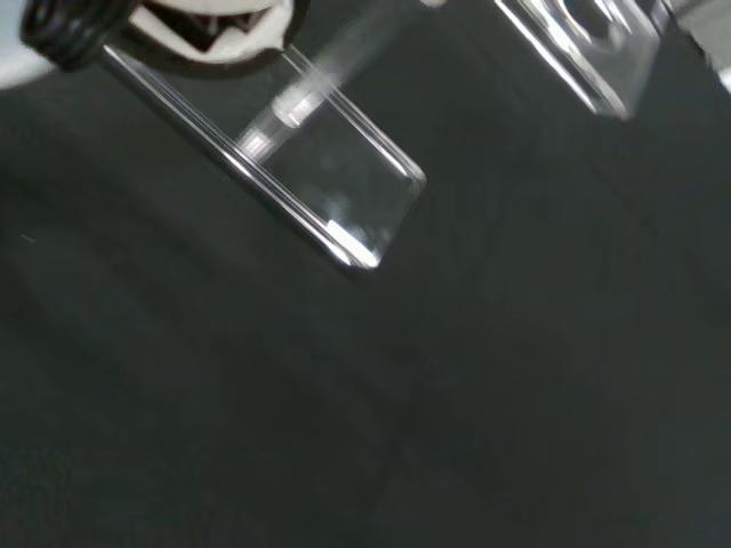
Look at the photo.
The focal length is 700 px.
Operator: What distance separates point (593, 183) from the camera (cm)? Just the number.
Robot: 60.8
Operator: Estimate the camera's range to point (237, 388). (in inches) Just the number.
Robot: 13.8
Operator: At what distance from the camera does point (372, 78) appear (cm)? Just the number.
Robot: 48.6
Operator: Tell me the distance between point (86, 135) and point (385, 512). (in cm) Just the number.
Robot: 25.0
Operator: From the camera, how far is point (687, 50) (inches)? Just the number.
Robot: 32.1
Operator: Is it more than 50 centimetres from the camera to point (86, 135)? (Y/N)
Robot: N.
